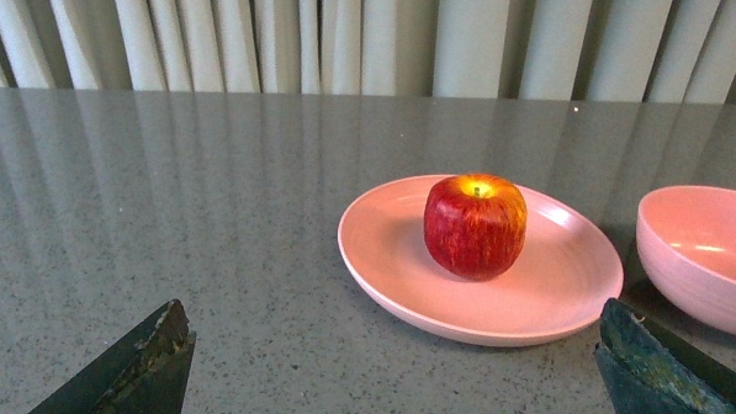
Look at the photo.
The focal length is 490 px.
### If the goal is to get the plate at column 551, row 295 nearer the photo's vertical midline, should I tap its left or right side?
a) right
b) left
a

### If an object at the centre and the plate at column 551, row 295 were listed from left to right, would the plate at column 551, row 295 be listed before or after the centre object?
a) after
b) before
a

